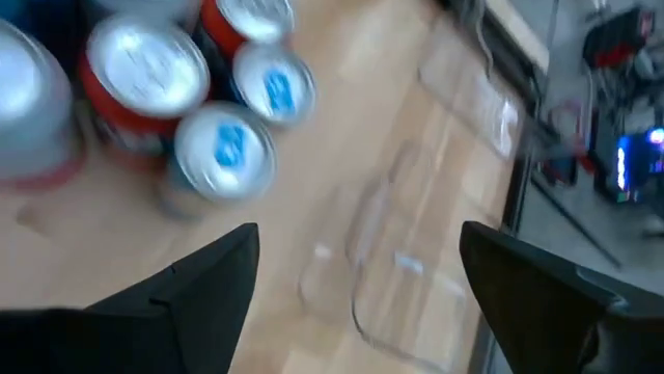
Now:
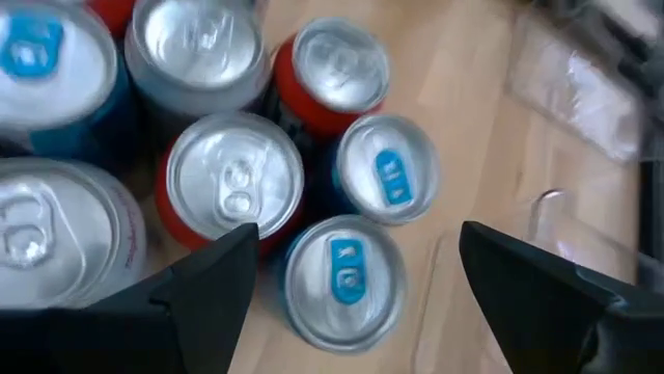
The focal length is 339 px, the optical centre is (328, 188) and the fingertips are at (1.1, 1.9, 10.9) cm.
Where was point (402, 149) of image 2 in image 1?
[290, 76]
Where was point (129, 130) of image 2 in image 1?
[62, 12]
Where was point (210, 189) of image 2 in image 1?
[129, 69]
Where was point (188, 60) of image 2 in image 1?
out of view
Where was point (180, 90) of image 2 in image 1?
out of view
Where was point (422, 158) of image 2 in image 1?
[305, 85]
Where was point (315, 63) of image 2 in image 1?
out of view
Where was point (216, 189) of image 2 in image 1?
[133, 70]
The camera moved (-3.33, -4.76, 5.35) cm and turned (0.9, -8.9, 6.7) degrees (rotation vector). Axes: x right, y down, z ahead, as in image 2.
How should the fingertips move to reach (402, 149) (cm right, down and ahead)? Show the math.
Same point in image 1: (290, 76)
Lens distortion: small
Corrected for the turn = (290, 76) rotated by (-0.9, 8.9, -6.7) degrees = (330, 85)
Parallax in x = 330 - 402 = -72 px
Pixels from centre = 330 - 328 = 2 px
Depth = (focal length * move right - pixels from centre * move ahead) / parallax = (339 * (-3.33) - 2 * 5.35) / (-72) = (-1128.87 - 10.7) / (-72) = -1139.57 / (-72) = 15.8 cm
Right of the camera = (x - centre x) * depth / focal length = (402 - 328) * 15.8 / 339 = 3.4 cm
Down from the camera = (y - centre y) * depth / focal length = (149 - 188) * 15.8 / 339 = -1.8 cm
Offset = (right, down, depth) - fingertips = (3.4, -1.8, 15.8) - (1.1, 1.9, 10.9) = (2.3, -3.7, 4.9) cm
Between the fingers? no
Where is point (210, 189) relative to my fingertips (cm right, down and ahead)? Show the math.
Same point in image 1: (129, 69)
Lens distortion: small
Corrected for the turn = (129, 69) rotated by (-0.9, 8.9, -6.7) degrees = (184, 103)
Parallax in y = 103 - 189 = -86 px
Pixels from centre = 103 - 188 = -85 px
Depth = (focal length * move down - pixels from centre * move ahead) / parallax = (339 * (-4.76) - (-85) * 5.35) / (-86) = (-1613.64 - (-454.75)) / (-86) = -1158.89 / (-86) = 13.5 cm
Right of the camera = (x - centre x) * depth / focal length = (210 - 328) * 13.5 / 339 = -4.7 cm
Down from the camera = (y - centre y) * depth / focal length = (189 - 188) * 13.5 / 339 = 0.0 cm
Offset = (right, down, depth) - fingertips = (-4.7, 0.0, 13.5) - (1.1, 1.9, 10.9) = (-5.8, -1.9, 2.6) cm
Between the fingers? no
